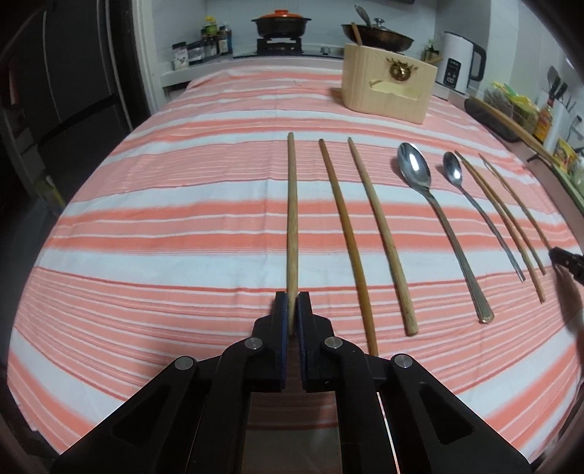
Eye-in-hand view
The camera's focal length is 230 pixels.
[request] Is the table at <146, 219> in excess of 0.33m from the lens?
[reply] No.
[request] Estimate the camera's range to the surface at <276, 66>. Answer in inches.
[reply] 20.8in.
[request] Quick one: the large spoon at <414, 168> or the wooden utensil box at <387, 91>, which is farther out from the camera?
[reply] The wooden utensil box.
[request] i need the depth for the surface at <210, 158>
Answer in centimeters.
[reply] 22.9cm.
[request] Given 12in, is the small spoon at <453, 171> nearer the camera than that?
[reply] Yes.
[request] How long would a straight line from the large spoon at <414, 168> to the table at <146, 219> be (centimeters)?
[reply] 26.5cm.
